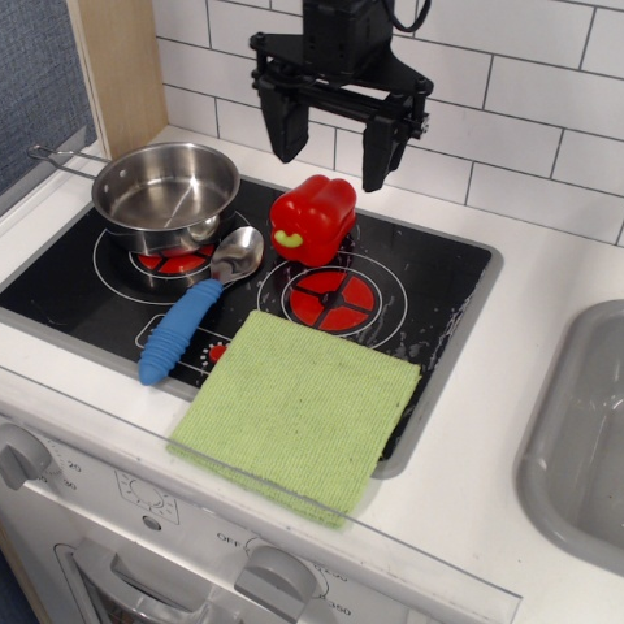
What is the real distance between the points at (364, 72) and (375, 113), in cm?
2.1
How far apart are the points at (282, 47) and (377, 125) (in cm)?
6.7
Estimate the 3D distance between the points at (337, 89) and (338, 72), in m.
0.027
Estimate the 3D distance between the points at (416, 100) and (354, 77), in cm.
3.3
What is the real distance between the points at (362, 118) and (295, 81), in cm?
4.3
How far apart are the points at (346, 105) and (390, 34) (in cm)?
4.3
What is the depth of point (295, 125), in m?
0.446
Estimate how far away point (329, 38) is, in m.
0.377
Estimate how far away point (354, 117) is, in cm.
41.1
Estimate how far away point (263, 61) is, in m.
0.423
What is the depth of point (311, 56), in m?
0.391
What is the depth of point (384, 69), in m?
0.393
